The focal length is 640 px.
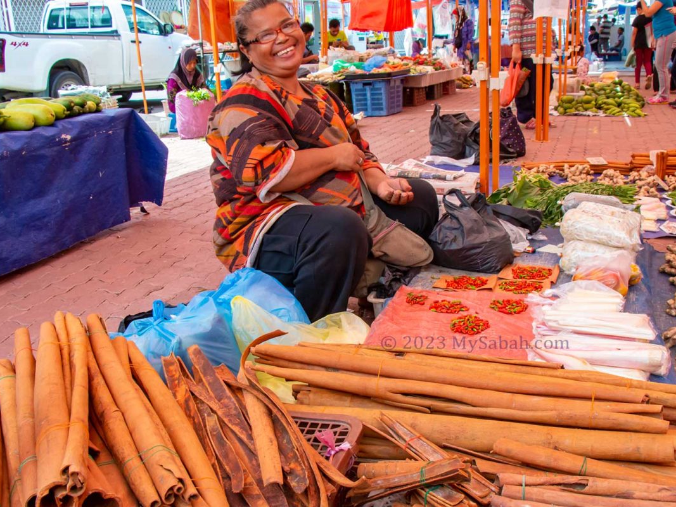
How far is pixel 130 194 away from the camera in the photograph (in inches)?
223

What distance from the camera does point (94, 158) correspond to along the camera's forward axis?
5106 millimetres

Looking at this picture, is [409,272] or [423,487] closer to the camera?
[423,487]

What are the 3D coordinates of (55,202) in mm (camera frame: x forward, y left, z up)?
(4805, 2113, 381)

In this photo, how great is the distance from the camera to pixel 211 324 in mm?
2479

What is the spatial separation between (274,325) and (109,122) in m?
3.37

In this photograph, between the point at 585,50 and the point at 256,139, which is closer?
the point at 256,139

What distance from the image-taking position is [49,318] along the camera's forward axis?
386cm

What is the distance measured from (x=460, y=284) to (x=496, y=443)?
178 centimetres

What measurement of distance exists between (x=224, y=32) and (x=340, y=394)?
267 inches

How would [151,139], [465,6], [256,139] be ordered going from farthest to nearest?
1. [465,6]
2. [151,139]
3. [256,139]

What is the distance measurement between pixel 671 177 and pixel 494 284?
3.35 meters

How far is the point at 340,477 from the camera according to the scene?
4.98 ft

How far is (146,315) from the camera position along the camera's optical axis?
303 cm

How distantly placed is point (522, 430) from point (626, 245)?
196 centimetres

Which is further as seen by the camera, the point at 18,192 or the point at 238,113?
the point at 18,192

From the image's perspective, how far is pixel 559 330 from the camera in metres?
2.67

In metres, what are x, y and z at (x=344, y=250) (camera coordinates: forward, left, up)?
(2.86, -0.03, 0.01)

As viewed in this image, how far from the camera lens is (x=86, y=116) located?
514 cm

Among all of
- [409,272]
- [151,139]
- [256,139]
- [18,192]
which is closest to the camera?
[256,139]

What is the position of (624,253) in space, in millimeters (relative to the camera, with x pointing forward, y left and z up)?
(3249, -1483, 2)

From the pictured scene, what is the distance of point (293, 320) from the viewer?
2753mm

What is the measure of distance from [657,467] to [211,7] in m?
6.25
